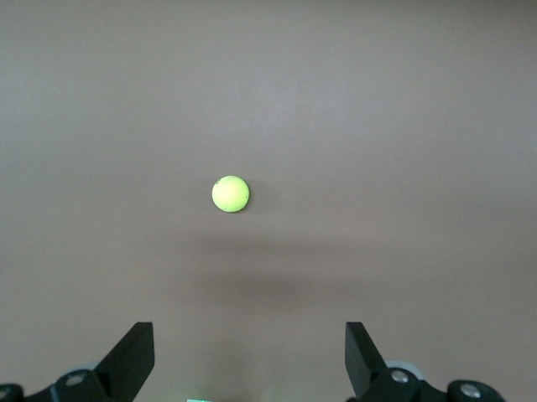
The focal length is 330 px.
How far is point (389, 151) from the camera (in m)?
0.595
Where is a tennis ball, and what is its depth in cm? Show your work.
Location: (230, 190)
Endpoints: (212, 194), (248, 194)
Size in the image = 248 − 212 = 36 px
Real size ≈ 6.4 cm
Distance = focal length × real size / size in the image = 330 × 6.4 / 36 = 58.7 cm
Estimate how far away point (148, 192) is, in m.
0.631
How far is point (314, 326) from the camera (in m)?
0.649
